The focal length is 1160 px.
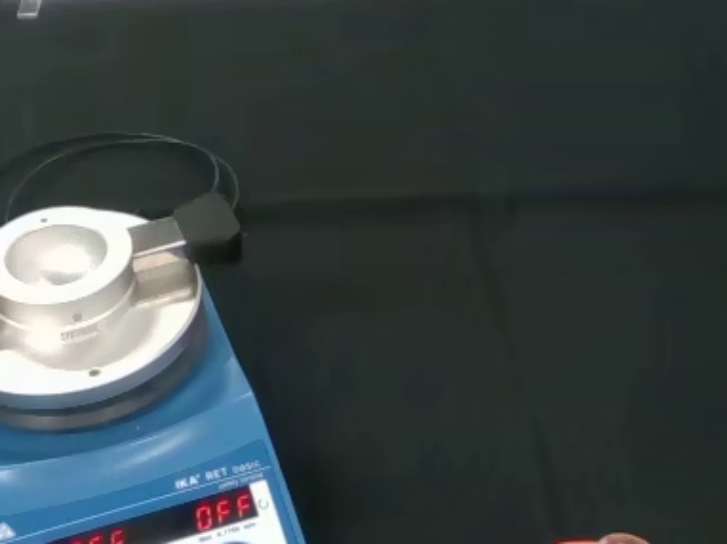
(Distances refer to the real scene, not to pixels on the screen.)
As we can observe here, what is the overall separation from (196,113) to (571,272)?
319mm

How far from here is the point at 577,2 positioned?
102.7 cm

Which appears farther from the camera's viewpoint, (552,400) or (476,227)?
(476,227)

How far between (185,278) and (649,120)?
1.417 ft

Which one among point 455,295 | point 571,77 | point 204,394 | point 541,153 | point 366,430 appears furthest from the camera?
point 571,77

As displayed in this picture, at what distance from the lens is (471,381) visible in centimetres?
68.2

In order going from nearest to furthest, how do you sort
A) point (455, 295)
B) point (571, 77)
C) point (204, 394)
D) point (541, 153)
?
point (204, 394) → point (455, 295) → point (541, 153) → point (571, 77)

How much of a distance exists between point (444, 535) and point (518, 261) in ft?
0.735

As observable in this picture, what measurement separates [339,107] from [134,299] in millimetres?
348

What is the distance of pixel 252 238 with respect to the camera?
2.547 feet

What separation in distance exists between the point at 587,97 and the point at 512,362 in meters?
0.301

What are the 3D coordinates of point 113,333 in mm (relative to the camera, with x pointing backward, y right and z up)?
(-578, -126, -31)

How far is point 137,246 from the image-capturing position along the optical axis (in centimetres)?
60.2

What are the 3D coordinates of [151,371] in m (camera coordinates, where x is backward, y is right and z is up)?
(-0.575, -0.106, -0.050)

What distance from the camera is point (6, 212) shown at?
79.5 cm

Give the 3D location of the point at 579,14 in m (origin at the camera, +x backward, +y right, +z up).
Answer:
(-1.013, 0.184, 0.222)

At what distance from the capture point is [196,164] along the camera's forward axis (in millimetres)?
841

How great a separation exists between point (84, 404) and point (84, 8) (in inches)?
21.68

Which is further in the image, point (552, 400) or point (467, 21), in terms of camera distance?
point (467, 21)

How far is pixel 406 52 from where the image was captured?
0.963 metres

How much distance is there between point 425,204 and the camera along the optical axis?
808 mm

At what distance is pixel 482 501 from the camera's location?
0.618 metres

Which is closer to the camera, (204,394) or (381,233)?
(204,394)
